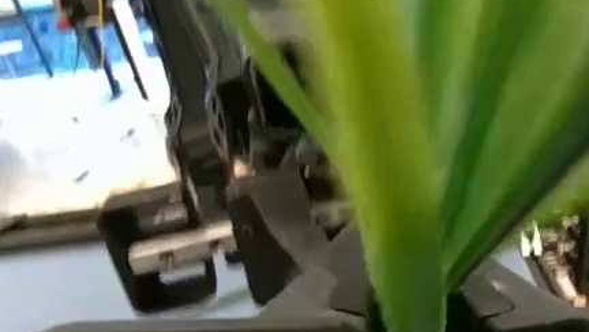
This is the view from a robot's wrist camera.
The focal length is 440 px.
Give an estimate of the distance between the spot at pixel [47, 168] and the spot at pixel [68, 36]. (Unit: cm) Roughly 137.4 cm.
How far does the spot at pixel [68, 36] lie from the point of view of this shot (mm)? Roughly 4074 mm.
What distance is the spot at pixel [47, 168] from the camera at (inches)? Roughly 131.8 in.
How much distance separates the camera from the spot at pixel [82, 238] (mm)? Roughly 648 mm.
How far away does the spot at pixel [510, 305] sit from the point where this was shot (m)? Roughly 0.058 m.
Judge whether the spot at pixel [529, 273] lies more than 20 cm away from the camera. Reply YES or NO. YES.
